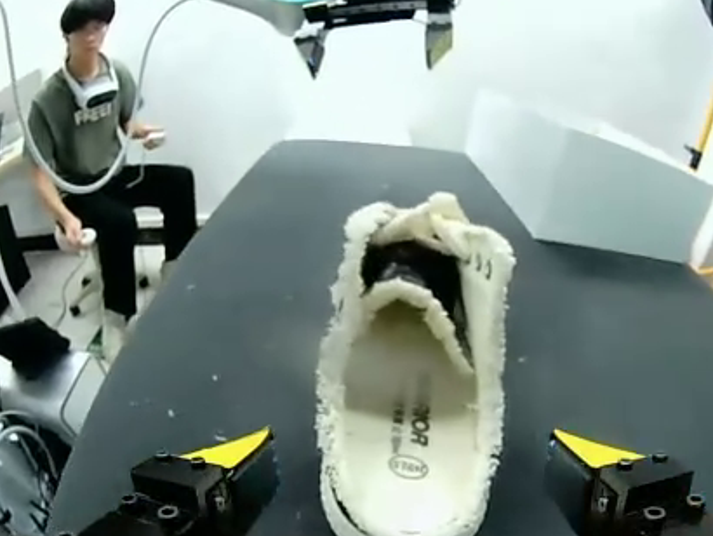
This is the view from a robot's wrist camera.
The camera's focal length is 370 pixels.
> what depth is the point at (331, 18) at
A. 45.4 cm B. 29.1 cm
B
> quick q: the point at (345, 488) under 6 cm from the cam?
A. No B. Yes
A
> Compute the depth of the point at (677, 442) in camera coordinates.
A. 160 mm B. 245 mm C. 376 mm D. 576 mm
A
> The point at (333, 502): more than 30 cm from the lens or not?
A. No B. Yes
A
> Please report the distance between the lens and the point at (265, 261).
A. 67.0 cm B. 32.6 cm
B
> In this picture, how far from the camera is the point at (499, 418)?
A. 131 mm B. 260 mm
A
